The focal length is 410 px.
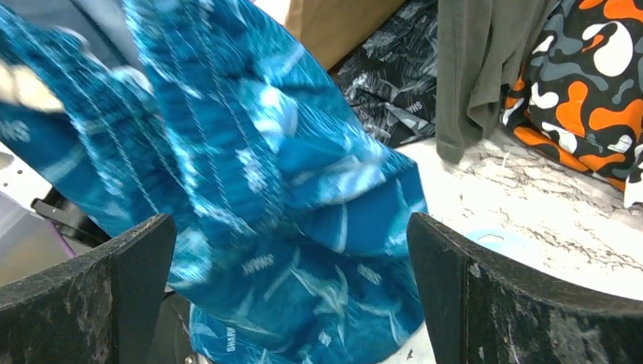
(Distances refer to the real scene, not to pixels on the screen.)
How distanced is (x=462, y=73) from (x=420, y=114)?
0.094 meters

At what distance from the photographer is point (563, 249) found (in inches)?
14.34

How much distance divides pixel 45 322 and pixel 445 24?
1.069ft

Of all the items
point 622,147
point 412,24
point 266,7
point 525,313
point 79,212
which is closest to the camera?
point 525,313

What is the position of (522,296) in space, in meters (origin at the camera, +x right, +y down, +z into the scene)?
(0.037, 0.021, 0.076)

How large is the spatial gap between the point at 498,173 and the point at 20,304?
0.421m

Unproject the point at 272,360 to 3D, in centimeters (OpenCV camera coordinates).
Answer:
(-4.6, 16.4, 37.5)

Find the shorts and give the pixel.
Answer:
[264, 178]

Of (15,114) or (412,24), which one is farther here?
(412,24)

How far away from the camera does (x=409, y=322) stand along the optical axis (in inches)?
13.65

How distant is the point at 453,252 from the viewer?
106mm

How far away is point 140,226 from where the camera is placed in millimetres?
127

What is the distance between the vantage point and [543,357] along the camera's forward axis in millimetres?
67

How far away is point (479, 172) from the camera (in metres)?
0.425

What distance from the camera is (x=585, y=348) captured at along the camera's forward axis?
2.24 inches

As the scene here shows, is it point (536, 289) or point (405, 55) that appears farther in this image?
point (405, 55)

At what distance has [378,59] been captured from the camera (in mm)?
470

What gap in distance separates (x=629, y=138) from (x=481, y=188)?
0.127m
